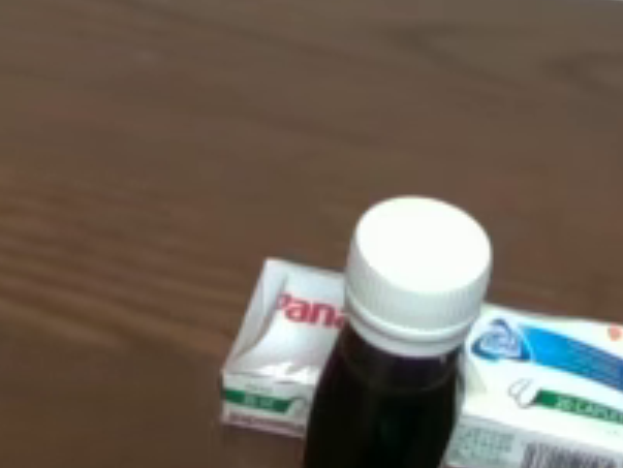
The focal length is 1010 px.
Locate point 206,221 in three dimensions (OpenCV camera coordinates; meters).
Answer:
(-0.040, -0.005, 0.389)

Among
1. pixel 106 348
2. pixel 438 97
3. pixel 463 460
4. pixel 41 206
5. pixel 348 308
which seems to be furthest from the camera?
pixel 438 97

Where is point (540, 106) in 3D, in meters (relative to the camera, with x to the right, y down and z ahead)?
(0.112, -0.062, 0.483)

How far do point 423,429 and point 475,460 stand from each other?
0.082 metres

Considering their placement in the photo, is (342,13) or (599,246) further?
(342,13)

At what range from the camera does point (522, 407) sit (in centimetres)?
28.6

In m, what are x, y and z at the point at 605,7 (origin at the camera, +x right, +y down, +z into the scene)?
(0.176, -0.135, 0.581)

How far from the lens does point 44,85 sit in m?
0.454

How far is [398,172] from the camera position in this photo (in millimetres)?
428

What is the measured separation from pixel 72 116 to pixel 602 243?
9.00 inches

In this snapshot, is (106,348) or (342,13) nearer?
(106,348)

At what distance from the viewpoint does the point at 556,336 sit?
304 mm

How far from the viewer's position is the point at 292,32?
20.28 inches

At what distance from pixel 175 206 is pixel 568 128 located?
7.63 inches

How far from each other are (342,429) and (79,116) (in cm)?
25.4

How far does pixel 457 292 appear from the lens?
0.673 feet

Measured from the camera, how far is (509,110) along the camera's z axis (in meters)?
0.477

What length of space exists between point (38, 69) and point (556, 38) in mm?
274

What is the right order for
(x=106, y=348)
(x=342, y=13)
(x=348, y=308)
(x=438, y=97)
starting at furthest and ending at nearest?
(x=342, y=13) > (x=438, y=97) > (x=106, y=348) > (x=348, y=308)

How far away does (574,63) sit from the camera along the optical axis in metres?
0.523

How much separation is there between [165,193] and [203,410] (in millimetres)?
112

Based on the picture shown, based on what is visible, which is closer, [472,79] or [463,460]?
[463,460]

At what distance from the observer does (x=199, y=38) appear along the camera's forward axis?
0.502m
